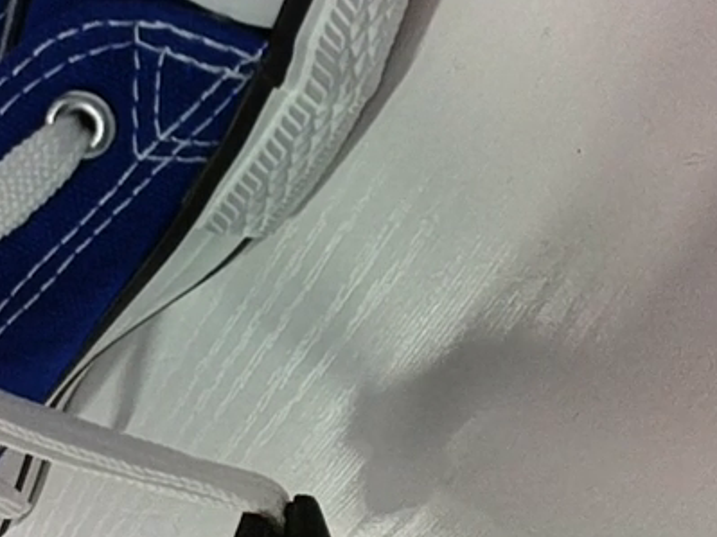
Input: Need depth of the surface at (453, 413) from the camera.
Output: 4.2 inches.
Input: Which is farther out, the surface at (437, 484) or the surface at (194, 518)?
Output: The surface at (194, 518).
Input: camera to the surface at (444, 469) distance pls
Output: 4.3 inches.
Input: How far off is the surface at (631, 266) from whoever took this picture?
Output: 3.6 inches.
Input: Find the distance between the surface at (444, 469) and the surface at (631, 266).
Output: 1.9 inches.
